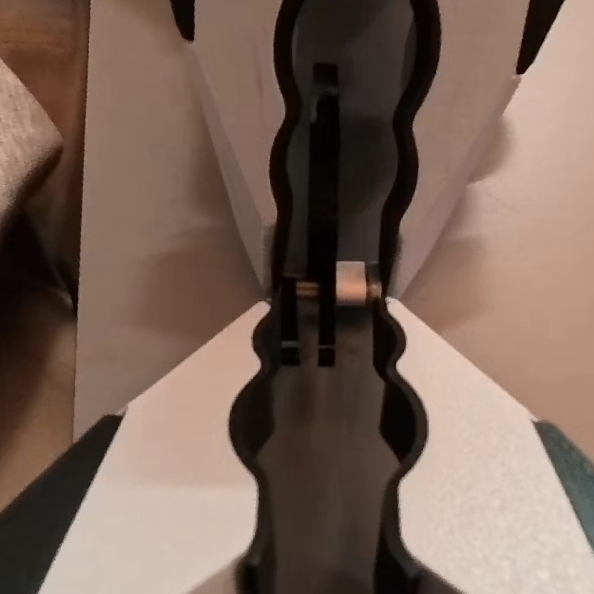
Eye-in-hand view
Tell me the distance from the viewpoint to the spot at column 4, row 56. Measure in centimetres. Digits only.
27.5
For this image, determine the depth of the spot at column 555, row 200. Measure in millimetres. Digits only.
169
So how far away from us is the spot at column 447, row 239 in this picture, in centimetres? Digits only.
16.9
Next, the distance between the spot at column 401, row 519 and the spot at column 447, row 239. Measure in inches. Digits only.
4.4
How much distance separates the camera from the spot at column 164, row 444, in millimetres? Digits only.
87
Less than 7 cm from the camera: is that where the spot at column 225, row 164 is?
No.
